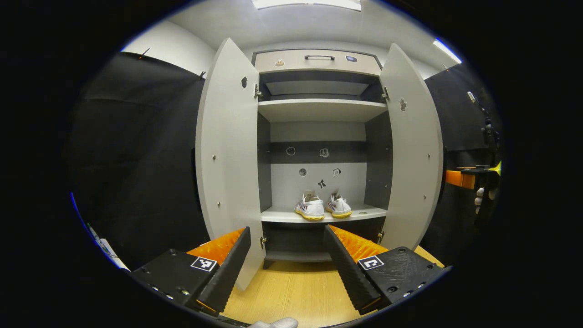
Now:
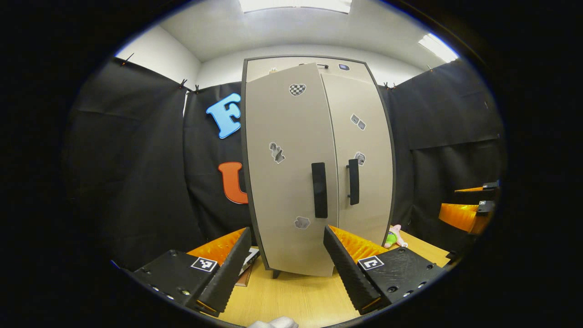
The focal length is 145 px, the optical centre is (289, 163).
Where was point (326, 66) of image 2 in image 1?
[332, 58]
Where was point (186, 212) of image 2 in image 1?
[195, 196]
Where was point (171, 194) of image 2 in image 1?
[182, 178]
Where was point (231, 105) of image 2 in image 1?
hidden
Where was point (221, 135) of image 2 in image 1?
hidden
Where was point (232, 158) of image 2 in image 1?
hidden
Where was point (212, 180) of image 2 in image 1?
hidden
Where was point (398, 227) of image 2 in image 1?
hidden
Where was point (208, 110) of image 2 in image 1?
hidden
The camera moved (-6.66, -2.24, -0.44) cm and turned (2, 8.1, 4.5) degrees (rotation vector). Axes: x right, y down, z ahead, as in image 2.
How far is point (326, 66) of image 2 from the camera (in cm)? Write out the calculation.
Match in image 1: (332, 58)
Lens distortion: too large to triangulate
Estimated depth ≈ 42.0 cm
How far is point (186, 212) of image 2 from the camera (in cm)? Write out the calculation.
Match in image 1: (195, 196)
Lens distortion: too large to triangulate
Estimated depth ≈ 72.2 cm
